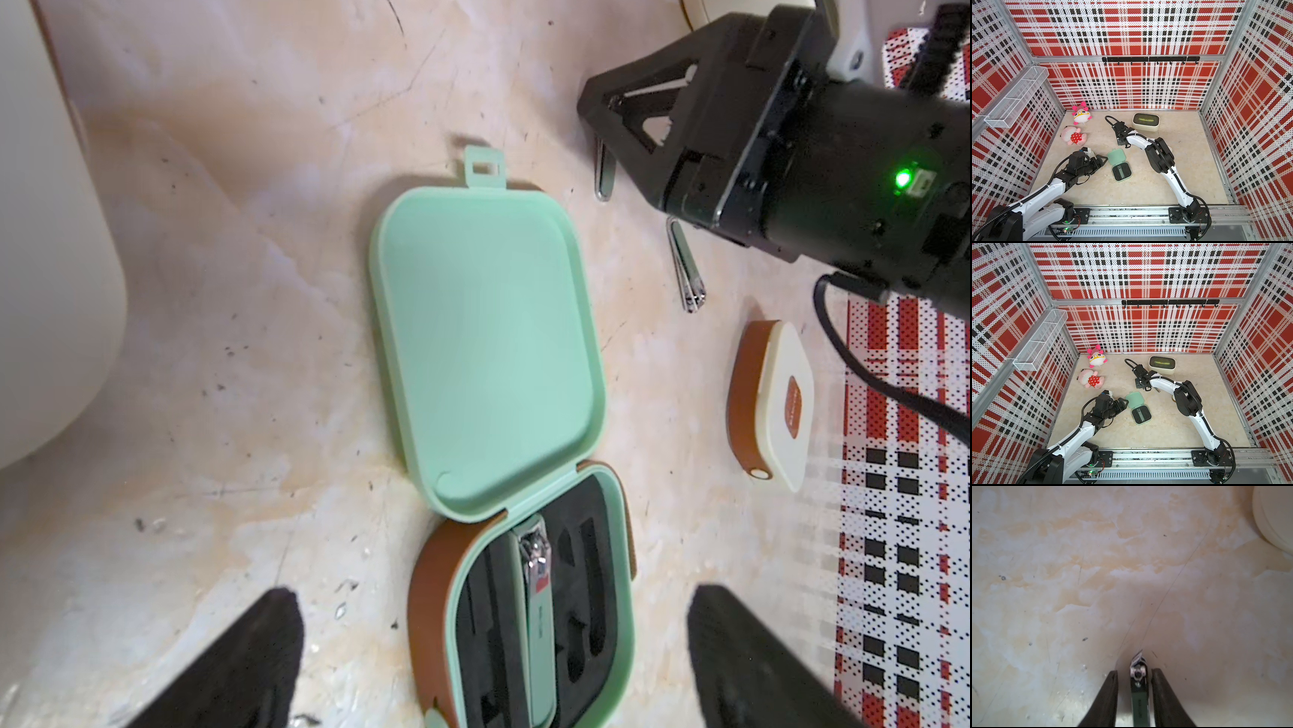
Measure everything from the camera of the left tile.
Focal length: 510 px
which way to nudge the arm for the closed cream case at (772, 404), left or right
Answer: Right
Quick check: fingertips to the closed cream case at (772, 404), along the approach axis, how far? Answer in cm. No need to be exact.
Answer: Roughly 23 cm
